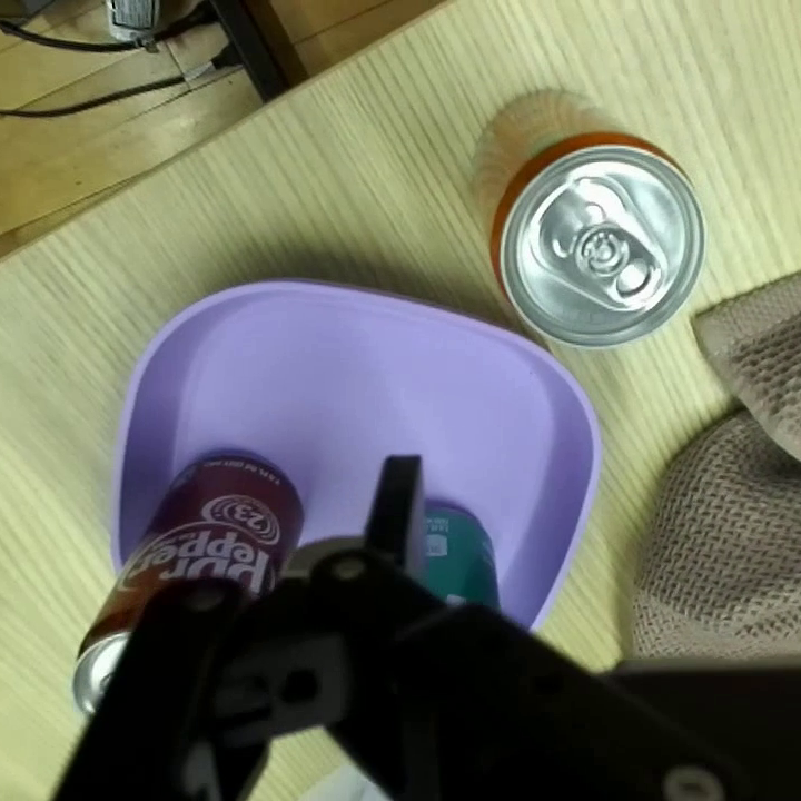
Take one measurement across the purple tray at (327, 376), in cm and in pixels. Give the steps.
Actual span: about 18.2 cm
Edge pixels: (124, 412), (597, 479)
Span in the image = sqrt((597 - 124)^2 + (479 - 412)^2) = 478 px
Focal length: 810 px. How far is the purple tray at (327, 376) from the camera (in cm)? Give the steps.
Distance = focal length * actual span / span in the image = 810 * 18.2 / 478 = 30.8 cm
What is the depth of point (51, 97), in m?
0.94
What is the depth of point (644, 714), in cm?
7.7
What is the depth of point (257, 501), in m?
0.32
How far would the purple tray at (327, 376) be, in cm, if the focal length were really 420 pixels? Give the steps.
Distance = focal length * actual span / span in the image = 420 * 18.2 / 478 = 16.0 cm
